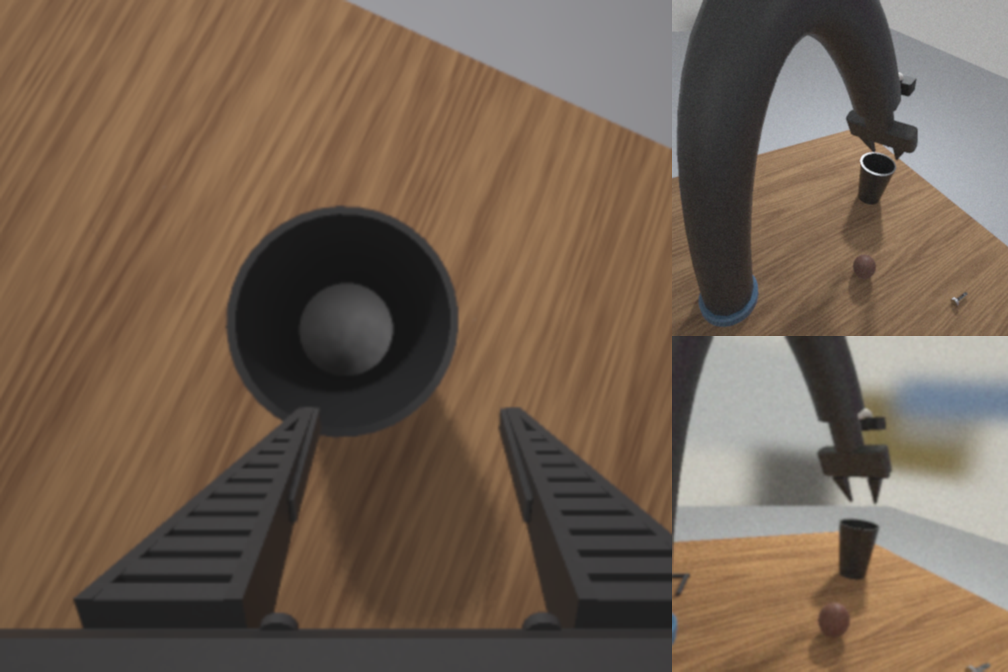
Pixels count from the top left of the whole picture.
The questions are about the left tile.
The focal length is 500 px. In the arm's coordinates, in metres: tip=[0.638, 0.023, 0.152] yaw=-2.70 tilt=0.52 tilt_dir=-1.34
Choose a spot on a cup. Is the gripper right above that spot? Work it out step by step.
Cup: at (342, 319)
Where the gripper would land: (383, 389)
Offset right in the picture ≈ -0.020 m
Offset up in the picture ≈ 0.034 m
Picture right, in the arm's axes = (cos(yaw), sin(yaw)) = (cos(-2.70), sin(-2.70)) = (-0.904, -0.427)
Picture up, in the arm's axes = (-sin(yaw), cos(yaw)) = (0.427, -0.904)
Move = offset right × picture right + offset up × picture up = -0.020 × (-0.904, -0.427) + 0.034 × (0.427, -0.904) = (0.033, -0.022) m
New position = tip + move = (0.638, 0.023) + (0.033, -0.022) = (0.671, 0.001) m
Distance to move = √(0.033² + (-0.022)²) = 0.040 m
Lined up (within 0.02 m)? 0.040 ≥ 0.02, so no
